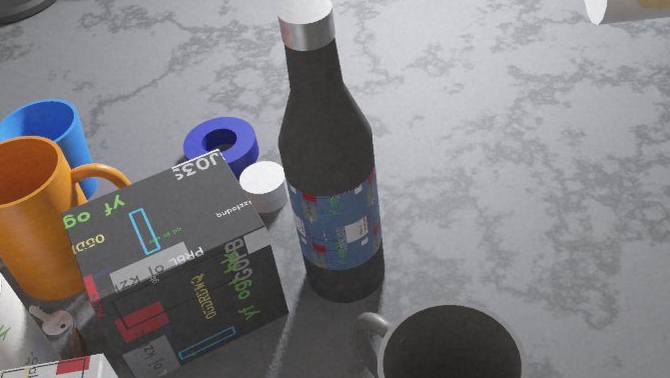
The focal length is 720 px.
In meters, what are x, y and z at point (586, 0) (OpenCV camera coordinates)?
(0.197, -0.147, 0.556)

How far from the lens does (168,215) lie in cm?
47.8

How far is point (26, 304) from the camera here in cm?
56.6

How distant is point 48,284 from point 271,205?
179 millimetres

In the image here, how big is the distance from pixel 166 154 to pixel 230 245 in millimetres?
240

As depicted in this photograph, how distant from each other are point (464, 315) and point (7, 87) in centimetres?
58.4

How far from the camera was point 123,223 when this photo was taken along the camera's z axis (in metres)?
0.477

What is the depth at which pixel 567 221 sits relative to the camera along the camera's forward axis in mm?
564

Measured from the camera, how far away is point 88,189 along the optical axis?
63.5cm

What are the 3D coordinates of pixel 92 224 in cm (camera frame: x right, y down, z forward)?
(-15.9, 2.3, 47.9)

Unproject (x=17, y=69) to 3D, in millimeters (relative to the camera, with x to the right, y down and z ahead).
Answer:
(-344, -129, 794)

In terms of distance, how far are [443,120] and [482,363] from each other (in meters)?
0.286

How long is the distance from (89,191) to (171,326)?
0.209m

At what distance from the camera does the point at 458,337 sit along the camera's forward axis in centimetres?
42.3

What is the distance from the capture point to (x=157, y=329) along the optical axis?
0.475m

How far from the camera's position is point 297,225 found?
49.7 centimetres

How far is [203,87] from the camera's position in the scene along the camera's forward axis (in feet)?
2.416
